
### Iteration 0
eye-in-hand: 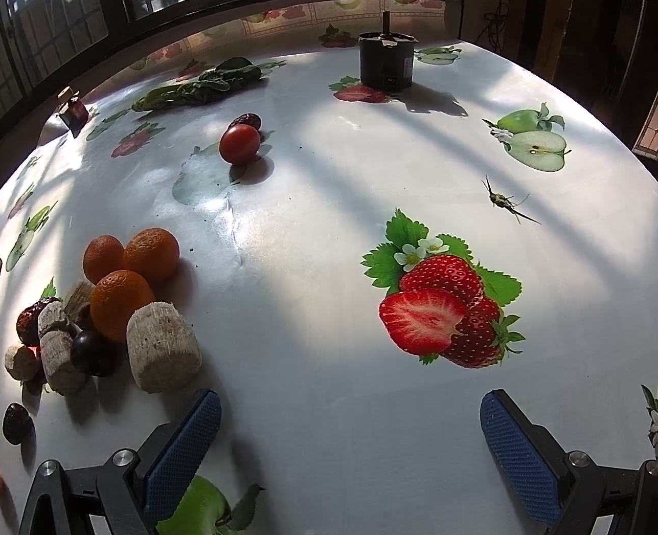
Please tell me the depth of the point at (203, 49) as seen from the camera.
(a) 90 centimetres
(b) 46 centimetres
b
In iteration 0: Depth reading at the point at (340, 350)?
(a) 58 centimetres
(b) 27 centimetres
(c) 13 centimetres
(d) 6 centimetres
c
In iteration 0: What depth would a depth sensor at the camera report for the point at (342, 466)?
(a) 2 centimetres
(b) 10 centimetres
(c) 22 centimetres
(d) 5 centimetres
b

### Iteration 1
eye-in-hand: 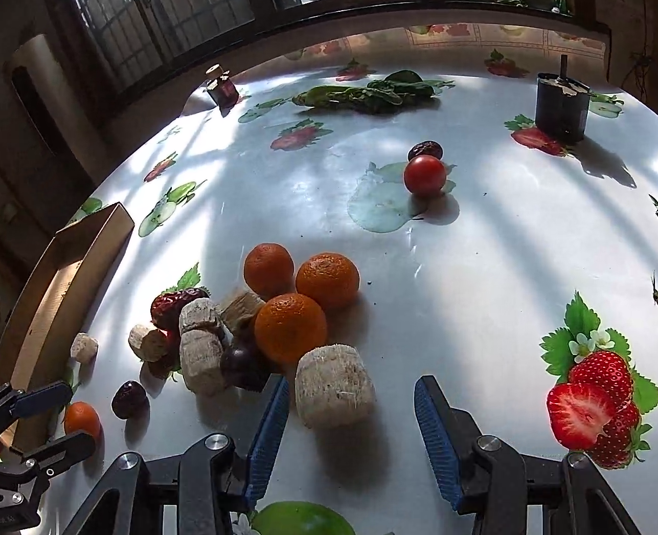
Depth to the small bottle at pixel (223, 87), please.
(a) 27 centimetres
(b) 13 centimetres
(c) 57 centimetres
c

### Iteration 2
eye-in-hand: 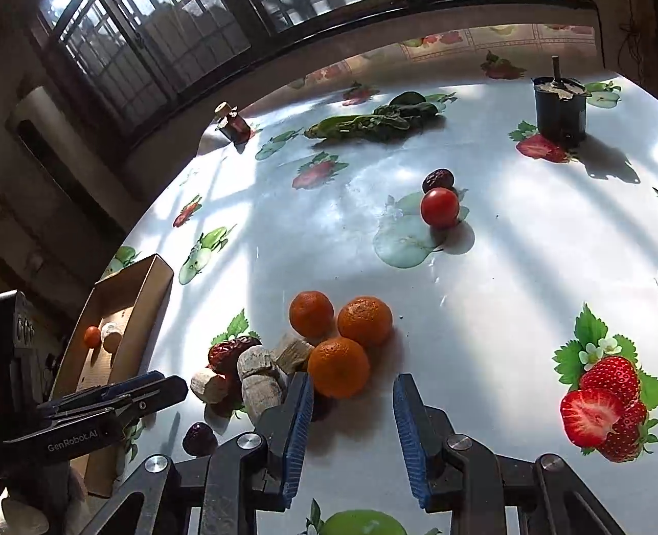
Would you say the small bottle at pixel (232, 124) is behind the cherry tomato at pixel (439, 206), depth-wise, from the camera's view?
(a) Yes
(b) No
a
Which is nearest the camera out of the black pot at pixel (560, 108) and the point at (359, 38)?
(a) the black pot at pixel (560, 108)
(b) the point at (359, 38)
a

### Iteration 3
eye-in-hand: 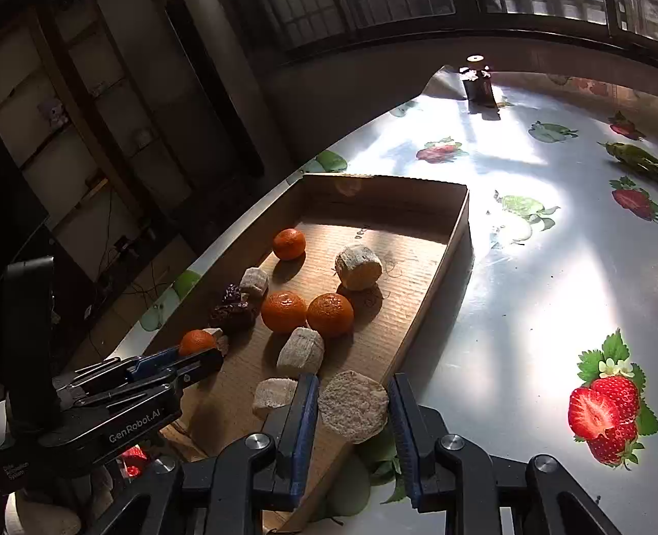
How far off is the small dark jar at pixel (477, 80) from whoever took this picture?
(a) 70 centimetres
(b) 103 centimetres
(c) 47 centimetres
c
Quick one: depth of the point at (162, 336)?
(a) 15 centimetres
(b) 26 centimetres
b
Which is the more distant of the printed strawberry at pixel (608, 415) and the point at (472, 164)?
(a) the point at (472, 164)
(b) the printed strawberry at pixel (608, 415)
a

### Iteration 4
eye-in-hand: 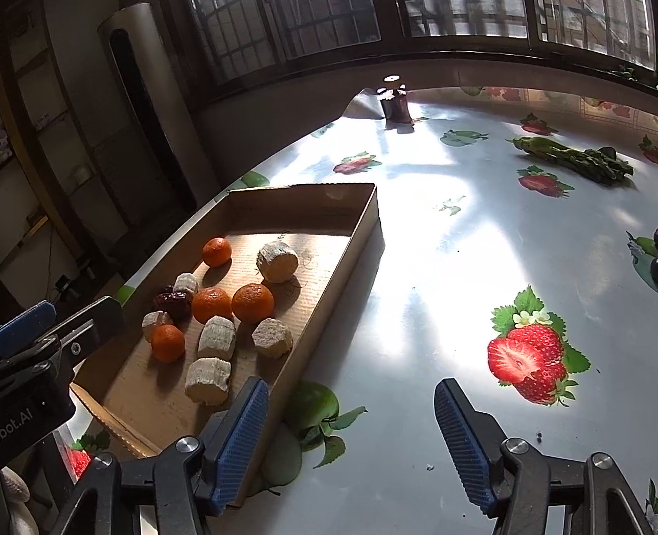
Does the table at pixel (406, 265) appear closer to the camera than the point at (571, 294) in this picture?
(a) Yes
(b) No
b

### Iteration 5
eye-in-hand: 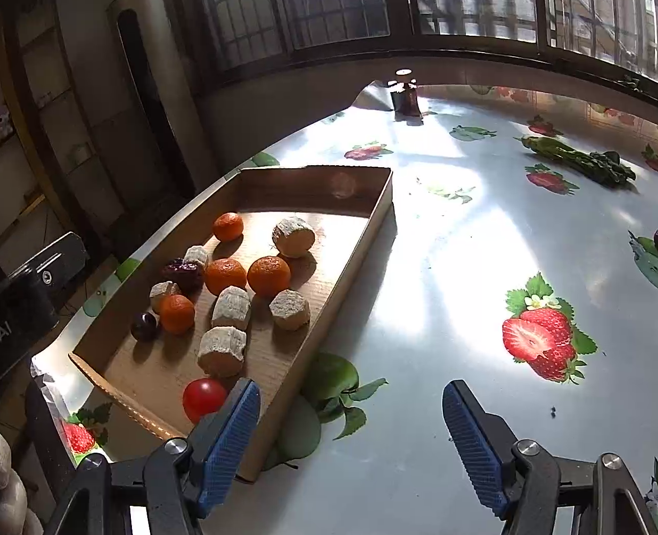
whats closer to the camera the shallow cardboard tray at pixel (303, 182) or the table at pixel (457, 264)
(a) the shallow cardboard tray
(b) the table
b
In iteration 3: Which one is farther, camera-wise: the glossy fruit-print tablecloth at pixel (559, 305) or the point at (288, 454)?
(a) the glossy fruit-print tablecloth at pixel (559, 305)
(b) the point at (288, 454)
a
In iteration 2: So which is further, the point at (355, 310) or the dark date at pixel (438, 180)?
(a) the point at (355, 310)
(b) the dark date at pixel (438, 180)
b
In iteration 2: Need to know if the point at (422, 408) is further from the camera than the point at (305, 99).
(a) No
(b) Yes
a
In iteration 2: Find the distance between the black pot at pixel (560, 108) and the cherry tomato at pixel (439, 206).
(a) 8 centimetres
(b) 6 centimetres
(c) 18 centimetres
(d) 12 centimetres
c
